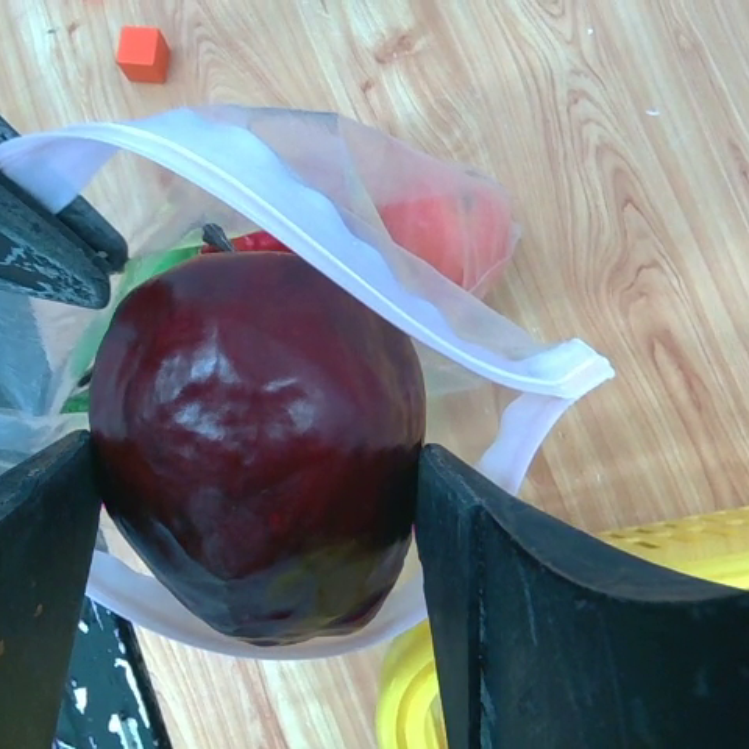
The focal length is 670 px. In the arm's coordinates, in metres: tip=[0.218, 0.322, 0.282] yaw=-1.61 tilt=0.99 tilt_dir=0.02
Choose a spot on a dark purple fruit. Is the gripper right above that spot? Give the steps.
Dark purple fruit: at (256, 422)
Going straight down, the gripper lands at: (256, 451)
Gap right in the picture ≈ 0.006 m
Gap up in the picture ≈ 0.005 m
Picture right, in the arm's axes = (cos(yaw), sin(yaw)) = (cos(-1.61), sin(-1.61)) = (-0.039, -0.999)
Picture up, in the arm's axes = (-sin(yaw), cos(yaw)) = (0.999, -0.039)
Move = gap right * picture right + gap up * picture up = 0.006 * (-0.039, -0.999) + 0.005 * (0.999, -0.039) = (0.005, -0.006) m
Target = tip + move = (0.218, 0.322) + (0.005, -0.006) = (0.223, 0.316) m
Distance to move = sqrt(0.005^2 + (-0.006)^2) = 0.008 m
Lined up (within 0.02 m)? 0.008 < 0.02, so yes
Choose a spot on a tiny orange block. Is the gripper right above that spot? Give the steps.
Tiny orange block: at (144, 53)
Going straight down, the gripper lands at: (256, 451)
Gap right in the picture ≈ -0.107 m
Gap up in the picture ≈ 0.251 m
Picture right, in the arm's axes = (cos(yaw), sin(yaw)) = (cos(-1.61), sin(-1.61)) = (-0.039, -0.999)
Picture up, in the arm's axes = (-sin(yaw), cos(yaw)) = (0.999, -0.039)
Move = gap right * picture right + gap up * picture up = -0.107 * (-0.039, -0.999) + 0.251 * (0.999, -0.039) = (0.255, 0.097) m
Target = tip + move = (0.218, 0.322) + (0.255, 0.097) = (0.473, 0.419) m
Distance to move = sqrt(0.255^2 + 0.097^2) = 0.273 m
Lined up (within 0.02 m)? 0.273 >= 0.02, so no
